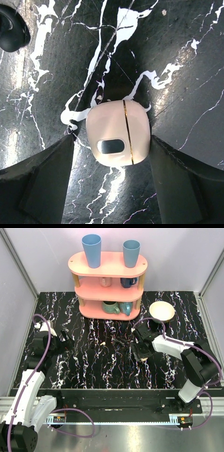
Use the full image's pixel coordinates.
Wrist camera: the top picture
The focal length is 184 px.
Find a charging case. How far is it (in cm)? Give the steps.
Position in the image: (118, 133)
Edge pixels: (113, 101), (123, 165)
Size in the image = √((123 − 113)² + (165 − 101)²) = 65 px
Physical size ≈ 4.7 cm
Depth = focal length × physical size / size in the image = 184 × 4.7 / 65 = 13.3 cm
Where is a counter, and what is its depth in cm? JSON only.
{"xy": [203, 70], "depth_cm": 12.5}
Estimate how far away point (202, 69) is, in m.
0.124
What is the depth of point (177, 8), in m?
0.105
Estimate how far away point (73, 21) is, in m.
0.108
